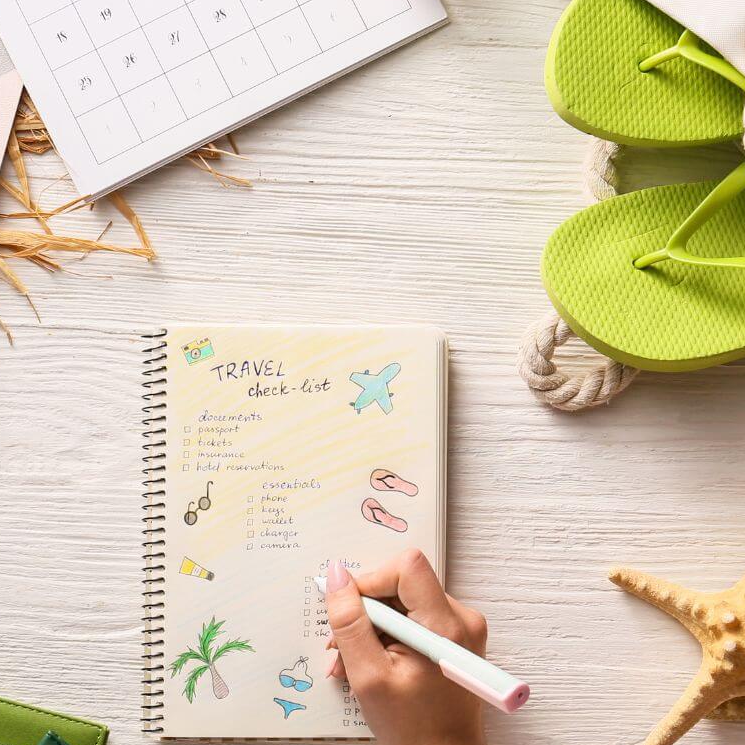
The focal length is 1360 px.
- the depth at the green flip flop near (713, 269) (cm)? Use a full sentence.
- From the viewpoint of this photo, the green flip flop near (713, 269) is 66.6 centimeters away.
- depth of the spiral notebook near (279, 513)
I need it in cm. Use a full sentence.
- The spiral notebook near (279, 513) sits 69.0 centimeters from the camera.
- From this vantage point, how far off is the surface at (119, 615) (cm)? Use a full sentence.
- From the lens, the surface at (119, 615) is about 69.6 centimeters away.
